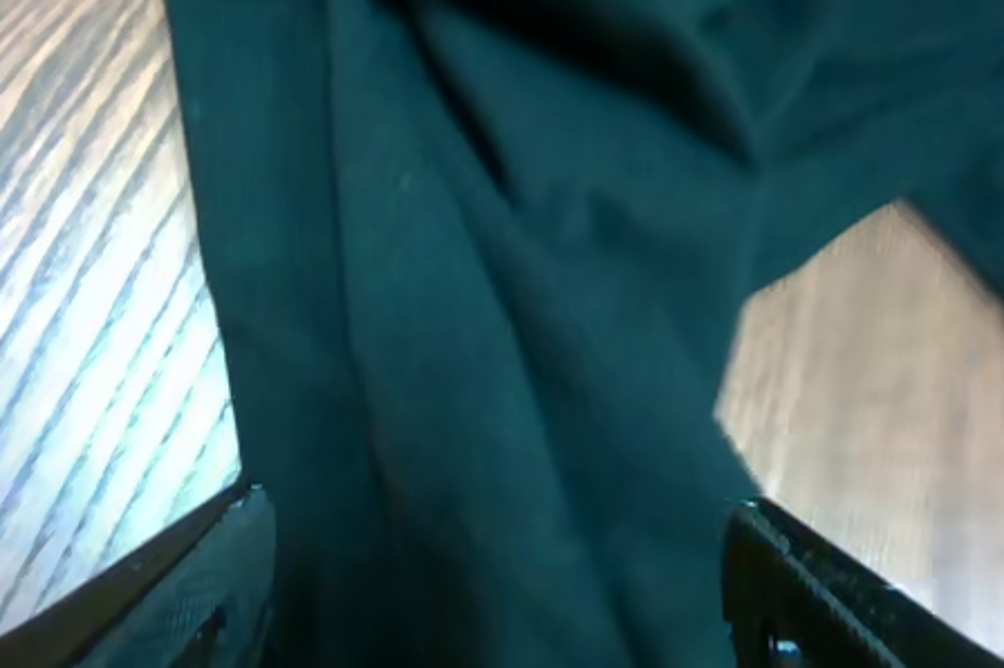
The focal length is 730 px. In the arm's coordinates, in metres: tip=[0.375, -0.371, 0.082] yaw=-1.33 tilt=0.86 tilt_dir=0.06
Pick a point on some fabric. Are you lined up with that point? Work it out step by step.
Fabric: at (570, 77)
Spot straight below the gripper: (423, 538)
Gap right in the picture ≈ 0.034 m
Gap up in the picture ≈ 0.126 m
Picture right, in the arm's axes = (cos(yaw), sin(yaw)) = (cos(-1.33), sin(-1.33)) = (0.238, -0.971)
Picture up, in the arm's axes = (-sin(yaw), cos(yaw)) = (0.971, 0.238)
Move = gap right × picture right + gap up × picture up = 0.034 × (0.238, -0.971) + 0.126 × (0.971, 0.238) = (0.130, -0.003) m
Target = tip + move = (0.375, -0.371) + (0.130, -0.003) = (0.505, -0.374) m
Length of the move = √(0.130² + (-0.003)²) = 0.130 m
Lined up (within 0.02 m)? 0.130 ≥ 0.02, so no
